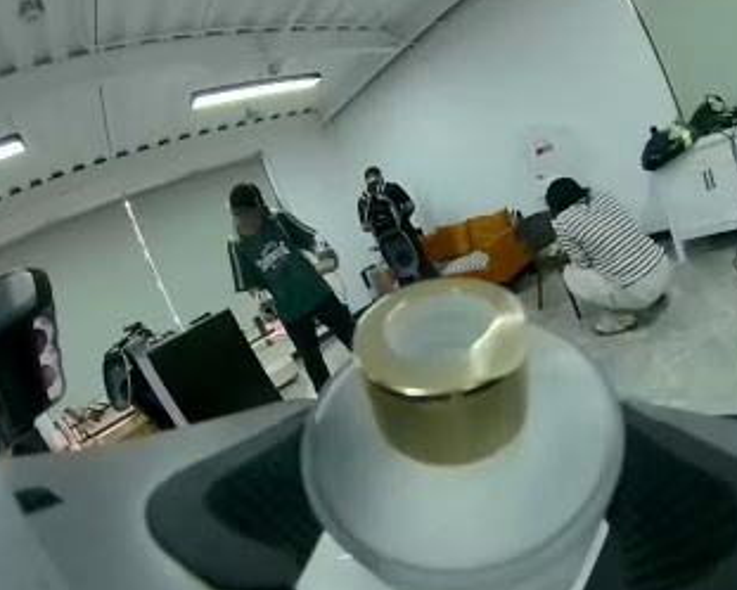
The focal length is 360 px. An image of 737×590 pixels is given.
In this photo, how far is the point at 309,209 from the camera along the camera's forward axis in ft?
15.756

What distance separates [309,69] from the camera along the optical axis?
3.514 metres

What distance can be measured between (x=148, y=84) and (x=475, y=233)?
326.6 cm

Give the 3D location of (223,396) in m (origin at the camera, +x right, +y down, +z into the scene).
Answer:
(-0.540, 0.381, 1.356)

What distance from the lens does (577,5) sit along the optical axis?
6.179ft

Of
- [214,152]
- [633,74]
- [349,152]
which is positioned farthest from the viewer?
[349,152]

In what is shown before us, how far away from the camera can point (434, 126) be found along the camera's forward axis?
11.415 feet

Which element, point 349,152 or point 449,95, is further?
point 349,152

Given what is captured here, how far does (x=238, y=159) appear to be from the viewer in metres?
4.406

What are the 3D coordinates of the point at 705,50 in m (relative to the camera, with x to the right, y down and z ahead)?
(2.262, -1.659, 1.386)

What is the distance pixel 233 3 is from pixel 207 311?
3.262 m

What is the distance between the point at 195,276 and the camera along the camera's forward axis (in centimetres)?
427.0

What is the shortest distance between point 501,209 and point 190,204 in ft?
11.863

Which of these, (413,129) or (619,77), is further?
(413,129)

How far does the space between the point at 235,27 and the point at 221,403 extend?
2546mm

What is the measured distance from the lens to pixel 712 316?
1260mm

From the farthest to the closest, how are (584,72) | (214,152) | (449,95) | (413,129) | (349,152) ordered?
(349,152) > (214,152) > (413,129) > (449,95) > (584,72)

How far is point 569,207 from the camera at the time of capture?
1691 mm

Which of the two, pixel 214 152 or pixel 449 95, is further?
pixel 214 152

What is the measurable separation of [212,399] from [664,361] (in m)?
1.873

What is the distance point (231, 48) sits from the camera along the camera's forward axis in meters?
2.320

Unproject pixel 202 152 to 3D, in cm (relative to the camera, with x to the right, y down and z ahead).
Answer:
(-208.1, -163.2, 414.1)

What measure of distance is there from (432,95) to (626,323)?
115.80 inches
